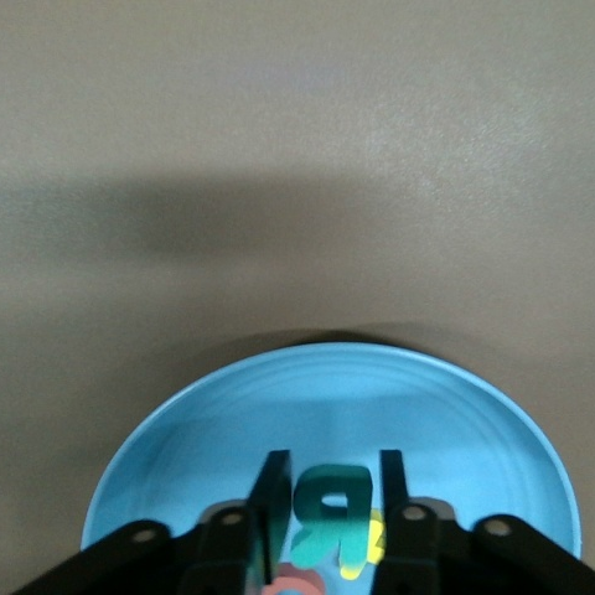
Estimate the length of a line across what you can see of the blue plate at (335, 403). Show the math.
True size: about 15.9 cm
Edge pixels: (124, 442), (554, 451)
Size in the image = sqrt((554 - 124)^2 + (451 - 442)^2) = 430 px
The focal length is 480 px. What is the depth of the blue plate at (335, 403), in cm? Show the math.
Distance from the camera = focal length * true size / size in the image = 480 * 15.9 / 430 = 17.7 cm
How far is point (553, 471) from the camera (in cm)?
18.8
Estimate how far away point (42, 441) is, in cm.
19.6
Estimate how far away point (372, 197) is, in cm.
18.3
